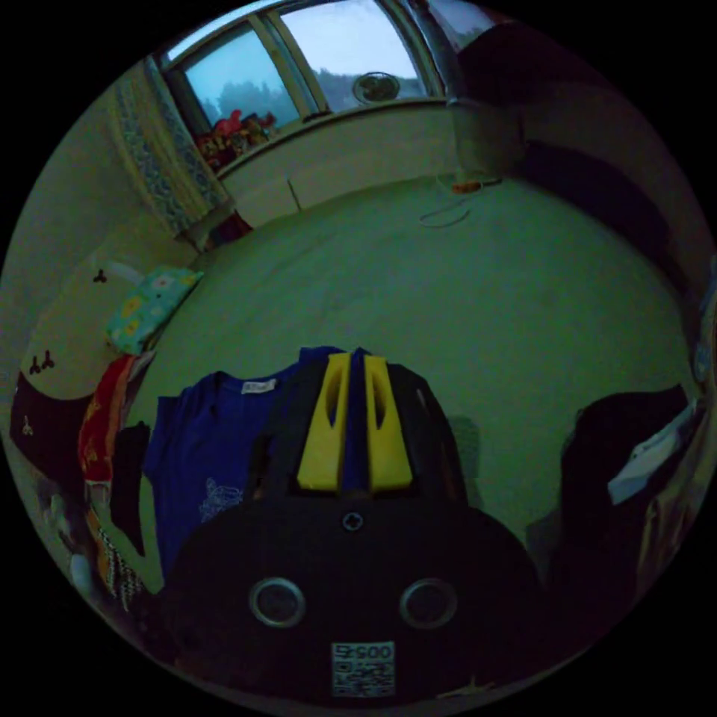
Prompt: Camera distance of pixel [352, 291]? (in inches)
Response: The depth is 27.2 inches.

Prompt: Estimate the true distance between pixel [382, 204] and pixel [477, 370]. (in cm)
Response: Roughly 138.4 centimetres in a straight line.

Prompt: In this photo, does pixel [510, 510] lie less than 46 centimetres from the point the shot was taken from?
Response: yes

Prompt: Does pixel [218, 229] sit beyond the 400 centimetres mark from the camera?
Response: no

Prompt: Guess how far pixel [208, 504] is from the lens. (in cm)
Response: Roughly 38.9 centimetres.

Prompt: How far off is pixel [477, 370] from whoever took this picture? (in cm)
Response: Maybe 40.8 centimetres.

